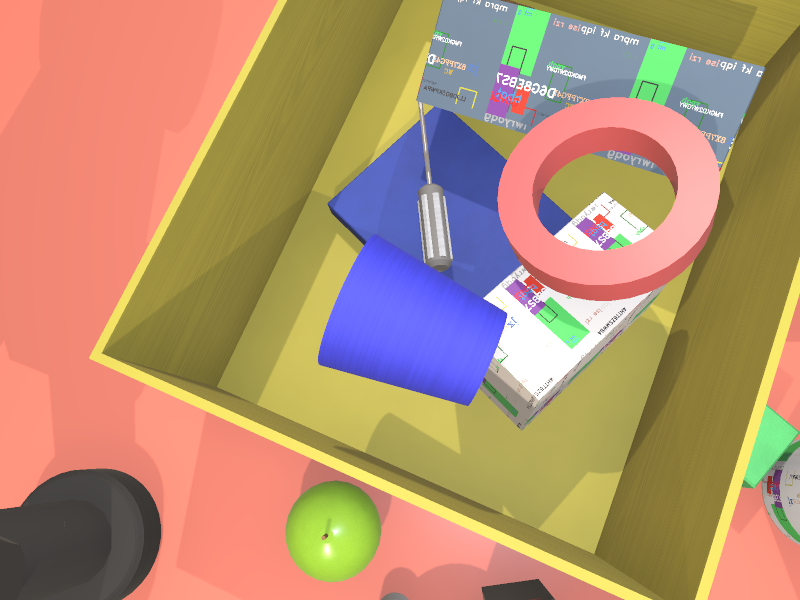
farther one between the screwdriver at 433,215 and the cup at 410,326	the screwdriver
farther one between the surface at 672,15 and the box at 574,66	the surface at 672,15
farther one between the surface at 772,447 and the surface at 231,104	the surface at 772,447
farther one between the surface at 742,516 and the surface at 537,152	the surface at 742,516
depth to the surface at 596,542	43.2 centimeters
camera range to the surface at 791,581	42.2 centimeters
